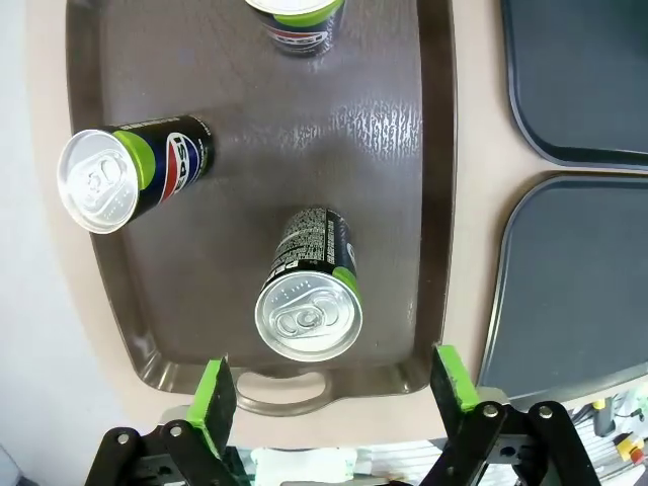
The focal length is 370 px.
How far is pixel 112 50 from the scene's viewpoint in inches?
8.97

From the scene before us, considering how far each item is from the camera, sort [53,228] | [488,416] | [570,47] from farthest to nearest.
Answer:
[53,228], [570,47], [488,416]

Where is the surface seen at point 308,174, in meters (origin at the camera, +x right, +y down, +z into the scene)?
(-0.011, -0.053, 0.265)

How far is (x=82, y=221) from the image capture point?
155 mm

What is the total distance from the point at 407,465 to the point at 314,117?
651 mm

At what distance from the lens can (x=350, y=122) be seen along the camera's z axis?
0.250m

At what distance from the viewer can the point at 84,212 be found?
154mm

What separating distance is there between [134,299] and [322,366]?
0.187m

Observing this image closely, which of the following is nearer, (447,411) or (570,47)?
(447,411)

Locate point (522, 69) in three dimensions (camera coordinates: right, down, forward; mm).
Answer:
(152, -136, 227)

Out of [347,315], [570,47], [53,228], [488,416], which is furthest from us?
[53,228]

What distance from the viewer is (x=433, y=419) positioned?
0.361 meters

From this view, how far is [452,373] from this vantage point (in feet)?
0.390

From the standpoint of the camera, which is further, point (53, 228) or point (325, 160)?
point (53, 228)

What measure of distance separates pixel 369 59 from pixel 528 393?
0.375m

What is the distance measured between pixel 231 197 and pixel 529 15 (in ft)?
0.903

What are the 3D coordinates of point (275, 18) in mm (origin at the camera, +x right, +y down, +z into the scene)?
(-19, -93, 129)

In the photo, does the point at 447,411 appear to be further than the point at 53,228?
No

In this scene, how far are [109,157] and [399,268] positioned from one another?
224mm

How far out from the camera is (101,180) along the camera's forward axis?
0.149 metres

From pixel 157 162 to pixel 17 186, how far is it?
0.248 m

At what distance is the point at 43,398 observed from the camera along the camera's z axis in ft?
1.308

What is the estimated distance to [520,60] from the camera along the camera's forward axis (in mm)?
225
